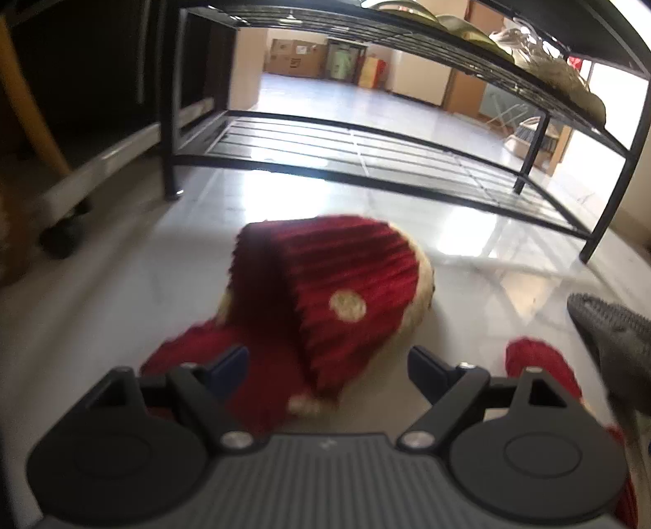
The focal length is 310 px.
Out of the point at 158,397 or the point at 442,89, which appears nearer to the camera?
the point at 158,397

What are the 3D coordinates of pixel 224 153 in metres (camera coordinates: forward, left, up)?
(0.507, 0.181, 0.201)

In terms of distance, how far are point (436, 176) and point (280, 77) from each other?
198.8 cm

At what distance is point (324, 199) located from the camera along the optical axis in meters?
0.419

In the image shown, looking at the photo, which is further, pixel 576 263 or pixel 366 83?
pixel 366 83

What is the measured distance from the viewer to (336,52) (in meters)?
2.303

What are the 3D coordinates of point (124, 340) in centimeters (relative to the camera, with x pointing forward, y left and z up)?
(19.2, 15.2, -5.6)

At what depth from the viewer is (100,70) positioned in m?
0.336

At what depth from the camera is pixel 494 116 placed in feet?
7.122

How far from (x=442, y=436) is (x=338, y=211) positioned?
35.7 cm

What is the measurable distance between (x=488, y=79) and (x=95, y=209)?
2.342 feet

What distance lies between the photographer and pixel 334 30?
1.313ft

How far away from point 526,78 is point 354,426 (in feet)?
1.431

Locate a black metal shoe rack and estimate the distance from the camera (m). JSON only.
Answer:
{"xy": [365, 148], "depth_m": 0.638}

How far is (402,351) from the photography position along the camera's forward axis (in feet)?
0.774

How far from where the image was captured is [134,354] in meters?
0.186

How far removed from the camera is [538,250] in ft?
1.464

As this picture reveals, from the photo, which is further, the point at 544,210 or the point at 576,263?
the point at 544,210
